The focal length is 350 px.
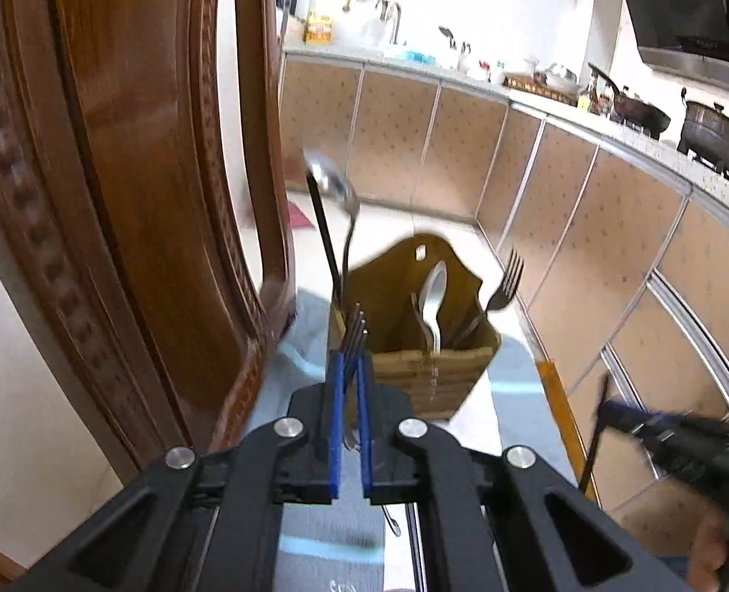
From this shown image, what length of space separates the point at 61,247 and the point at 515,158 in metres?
1.631

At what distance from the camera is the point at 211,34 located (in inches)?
5.96

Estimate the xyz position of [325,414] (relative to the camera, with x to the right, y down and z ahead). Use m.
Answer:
(-0.010, 0.030, 0.085)

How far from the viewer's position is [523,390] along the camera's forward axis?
401 millimetres

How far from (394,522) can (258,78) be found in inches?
15.52

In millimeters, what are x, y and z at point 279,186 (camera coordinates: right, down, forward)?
(-80, -103, 313)

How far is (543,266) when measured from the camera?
112.5 cm

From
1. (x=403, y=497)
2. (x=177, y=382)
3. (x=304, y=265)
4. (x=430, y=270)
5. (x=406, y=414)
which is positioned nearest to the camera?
(x=403, y=497)

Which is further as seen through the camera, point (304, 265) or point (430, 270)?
point (304, 265)

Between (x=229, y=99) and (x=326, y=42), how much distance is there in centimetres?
115.9

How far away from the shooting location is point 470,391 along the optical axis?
0.325 m

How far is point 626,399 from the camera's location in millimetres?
641

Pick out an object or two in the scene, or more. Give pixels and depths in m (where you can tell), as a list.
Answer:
- wooden utensil holder [428, 365]: 0.282 m
- metal fork [355, 331]

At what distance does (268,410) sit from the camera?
0.329 m

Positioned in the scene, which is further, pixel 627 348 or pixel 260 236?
pixel 627 348

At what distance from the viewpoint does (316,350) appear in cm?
42.7

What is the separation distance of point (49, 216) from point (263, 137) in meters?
0.222

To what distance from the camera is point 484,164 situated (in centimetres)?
163.6
